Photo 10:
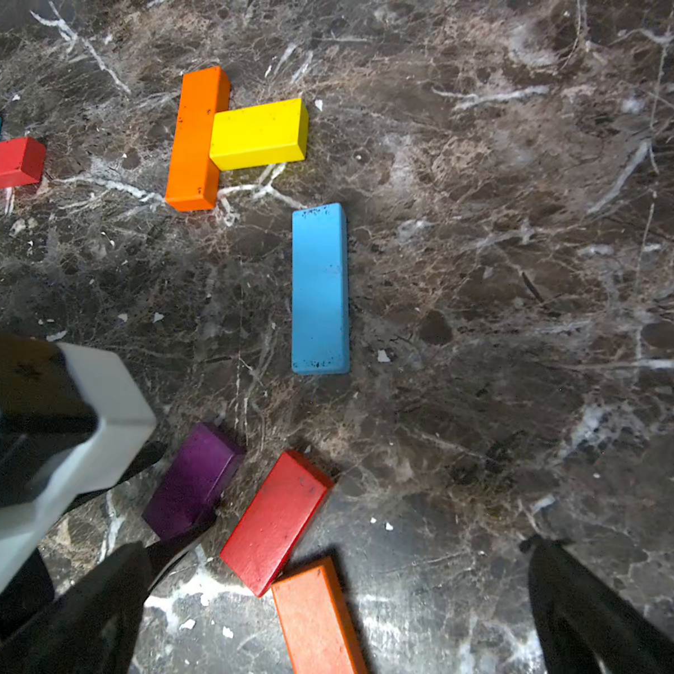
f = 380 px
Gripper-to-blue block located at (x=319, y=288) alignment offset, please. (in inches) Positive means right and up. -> -0.3, +0.9
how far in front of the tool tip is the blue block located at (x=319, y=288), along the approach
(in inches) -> 5.2
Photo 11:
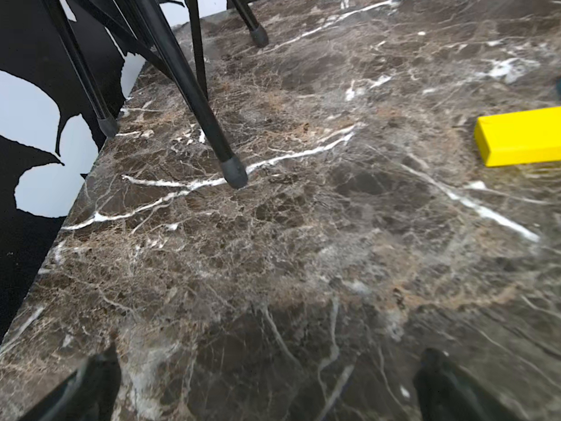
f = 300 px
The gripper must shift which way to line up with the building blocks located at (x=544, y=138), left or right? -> right
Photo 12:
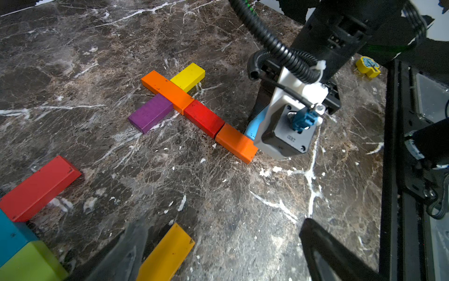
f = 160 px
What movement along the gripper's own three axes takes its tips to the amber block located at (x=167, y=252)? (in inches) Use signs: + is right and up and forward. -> -2.1, -3.2, +1.2
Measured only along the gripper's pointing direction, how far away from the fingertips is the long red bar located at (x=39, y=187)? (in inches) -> 2.5
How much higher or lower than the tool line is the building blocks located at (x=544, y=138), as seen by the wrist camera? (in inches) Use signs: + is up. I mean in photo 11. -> +1.2
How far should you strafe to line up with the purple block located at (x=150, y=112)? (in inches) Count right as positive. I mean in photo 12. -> -4.0
